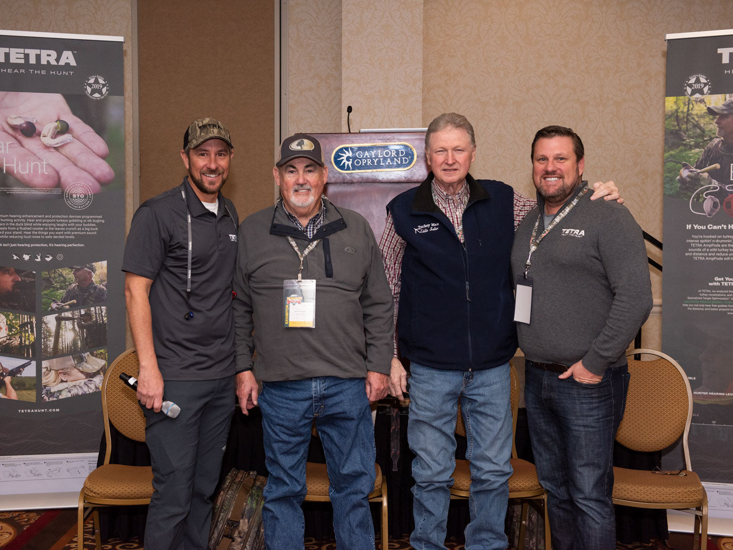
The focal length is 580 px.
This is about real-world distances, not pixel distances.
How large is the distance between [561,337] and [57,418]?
2.57 m

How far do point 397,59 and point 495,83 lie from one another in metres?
0.81

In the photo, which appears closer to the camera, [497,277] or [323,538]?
[497,277]

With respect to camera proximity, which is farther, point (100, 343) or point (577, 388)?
point (100, 343)

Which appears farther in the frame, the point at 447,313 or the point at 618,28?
the point at 618,28

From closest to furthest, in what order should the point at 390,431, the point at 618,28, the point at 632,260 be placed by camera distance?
1. the point at 632,260
2. the point at 390,431
3. the point at 618,28

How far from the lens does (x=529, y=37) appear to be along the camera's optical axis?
4153 mm

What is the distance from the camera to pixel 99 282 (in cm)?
307

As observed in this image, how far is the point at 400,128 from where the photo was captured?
352cm

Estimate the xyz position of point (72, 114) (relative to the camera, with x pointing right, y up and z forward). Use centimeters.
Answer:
(-154, 84, 301)

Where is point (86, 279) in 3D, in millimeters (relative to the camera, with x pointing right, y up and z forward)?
(-1485, -21, 3046)

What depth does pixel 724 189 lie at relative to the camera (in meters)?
2.91

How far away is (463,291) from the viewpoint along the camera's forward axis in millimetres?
2121

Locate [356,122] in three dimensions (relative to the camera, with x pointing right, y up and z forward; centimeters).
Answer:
(-6, 100, 382)

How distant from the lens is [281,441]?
2.09 meters

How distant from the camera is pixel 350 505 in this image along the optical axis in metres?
2.11

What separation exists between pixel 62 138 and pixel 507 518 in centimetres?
291

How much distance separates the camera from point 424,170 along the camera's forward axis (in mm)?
3101

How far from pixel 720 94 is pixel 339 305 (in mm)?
2261

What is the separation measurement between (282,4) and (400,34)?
0.95m

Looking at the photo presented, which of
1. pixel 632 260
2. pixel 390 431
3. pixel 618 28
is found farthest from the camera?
pixel 618 28

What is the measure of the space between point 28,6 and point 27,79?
157cm

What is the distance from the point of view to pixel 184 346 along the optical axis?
2096 mm
